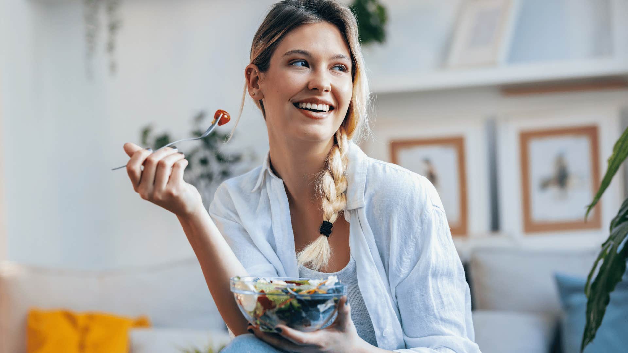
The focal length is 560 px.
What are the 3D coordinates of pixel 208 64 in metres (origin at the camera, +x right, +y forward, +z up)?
(-0.63, 3.32, 0.67)

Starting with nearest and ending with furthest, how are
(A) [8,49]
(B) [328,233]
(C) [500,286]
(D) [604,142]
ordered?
(B) [328,233]
(C) [500,286]
(D) [604,142]
(A) [8,49]

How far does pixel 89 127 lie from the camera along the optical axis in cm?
343

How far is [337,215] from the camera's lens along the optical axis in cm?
126

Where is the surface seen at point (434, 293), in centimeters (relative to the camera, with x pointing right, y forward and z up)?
(23, 109, -23)

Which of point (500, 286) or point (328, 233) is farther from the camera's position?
point (500, 286)

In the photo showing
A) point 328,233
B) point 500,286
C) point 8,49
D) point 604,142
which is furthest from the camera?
point 8,49

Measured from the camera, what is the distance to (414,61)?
293 cm

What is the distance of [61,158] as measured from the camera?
3.46 meters

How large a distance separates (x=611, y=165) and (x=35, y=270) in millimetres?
2131

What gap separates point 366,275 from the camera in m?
1.13

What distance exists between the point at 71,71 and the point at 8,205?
0.89 metres

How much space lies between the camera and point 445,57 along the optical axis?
2.90 metres

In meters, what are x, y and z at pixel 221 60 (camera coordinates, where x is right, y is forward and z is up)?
(-0.55, 3.31, 0.69)

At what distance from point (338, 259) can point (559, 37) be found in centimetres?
210

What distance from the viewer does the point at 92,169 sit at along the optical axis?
3420 millimetres

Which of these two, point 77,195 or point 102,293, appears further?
point 77,195

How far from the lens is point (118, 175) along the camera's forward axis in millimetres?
3414

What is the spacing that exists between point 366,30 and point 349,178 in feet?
5.55

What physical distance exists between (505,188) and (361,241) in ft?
5.92

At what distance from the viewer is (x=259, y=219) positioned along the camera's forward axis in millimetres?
1288

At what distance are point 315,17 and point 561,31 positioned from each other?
1997mm

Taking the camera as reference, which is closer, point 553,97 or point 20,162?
point 553,97
